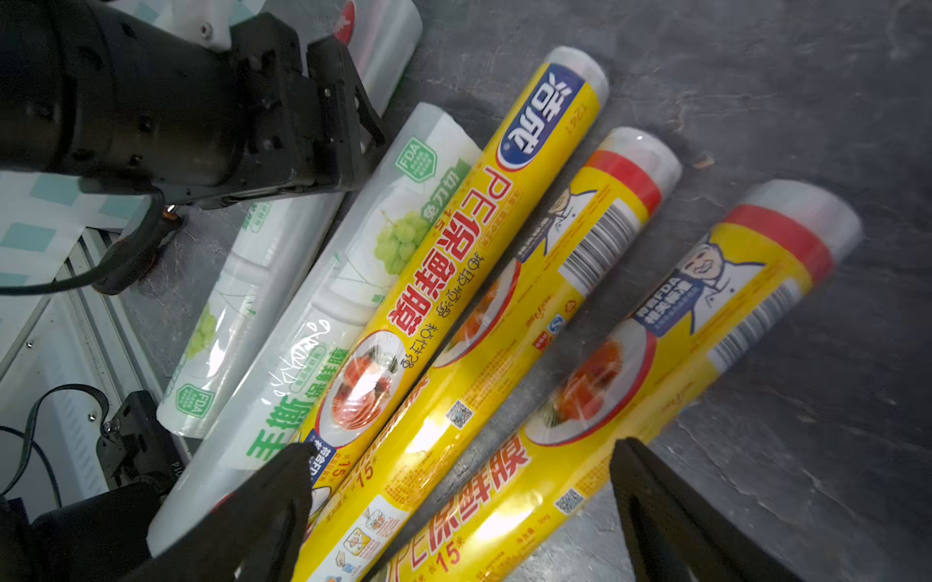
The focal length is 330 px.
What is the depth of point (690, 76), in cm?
17.6
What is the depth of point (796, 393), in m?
0.144
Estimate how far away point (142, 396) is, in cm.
28.1
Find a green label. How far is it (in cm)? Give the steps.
Position in the image: (192, 401)
Edges: (176, 394), (210, 407)
Apparent size = √((210 − 176)² + (407 − 394)²) = 36 px
True size ≈ 2.3 cm
Depth = focal length × true size ÷ apparent size = 330 × 2.3 ÷ 36 = 21.1 cm
